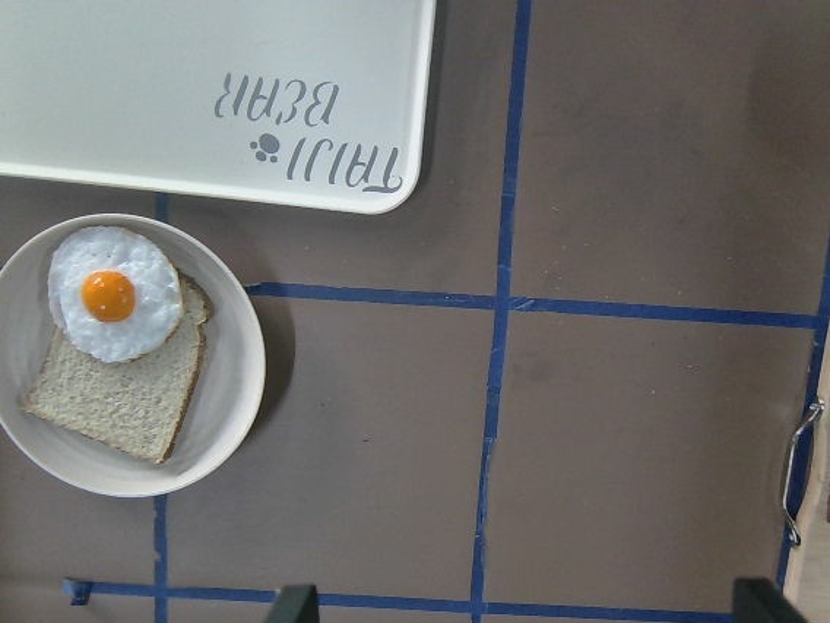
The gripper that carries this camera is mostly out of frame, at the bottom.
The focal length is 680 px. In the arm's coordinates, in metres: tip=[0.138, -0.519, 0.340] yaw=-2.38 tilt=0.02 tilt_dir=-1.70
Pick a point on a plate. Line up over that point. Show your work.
Plate: pixel (228, 391)
Where the gripper would land: (481, 383)
Offset right in the image ≈ -0.185 m
Offset up in the image ≈ 0.001 m
Image right, in the arm's axes = (cos(yaw), sin(yaw)) = (cos(-2.38), sin(-2.38)) = (-0.724, -0.690)
Image up, in the arm's axes = (-sin(yaw), cos(yaw)) = (0.690, -0.724)
Move = offset right × image right + offset up × image up = -0.185 × (-0.724, -0.690) + 0.001 × (0.690, -0.724) = (0.135, 0.127) m
Target = tip + move = (0.138, -0.519) + (0.135, 0.127) = (0.273, -0.392) m
Length of the move = √(0.135² + 0.127²) = 0.185 m
Lined up already (within 0.02 m)? 0.185 ≥ 0.02, so no
